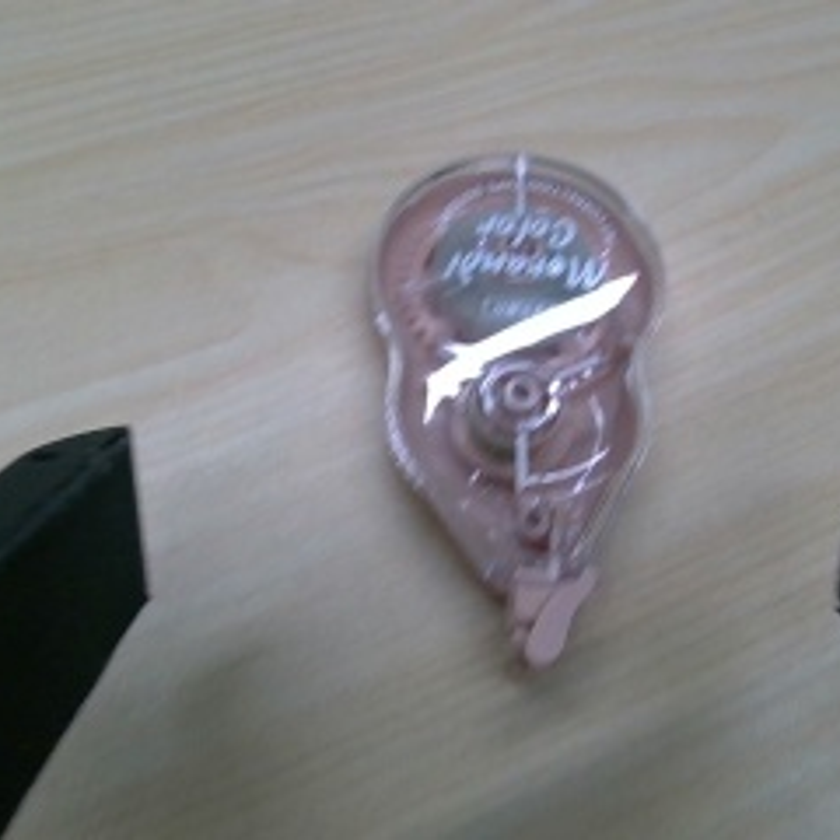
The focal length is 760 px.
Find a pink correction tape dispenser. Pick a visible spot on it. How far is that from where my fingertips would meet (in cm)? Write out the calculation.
Where the fingertips would meet: pixel (488, 471), depth ≈ 11.4 cm
Pink correction tape dispenser: pixel (519, 264), depth ≈ 13.1 cm
Forward = object depth − fingertip depth = 13.1 − 11.4 = 1.7 cm
Right of the fingertips ≈ 0.7 cm
Down from the fingertips ≈ -3.4 cm
Total distance = √(forward² + right² + down²) = √(1.7² + 0.7² + (-3.4)²) = 3.9 cm
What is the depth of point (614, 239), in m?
0.135
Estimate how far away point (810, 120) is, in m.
0.173
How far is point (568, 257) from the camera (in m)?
0.131
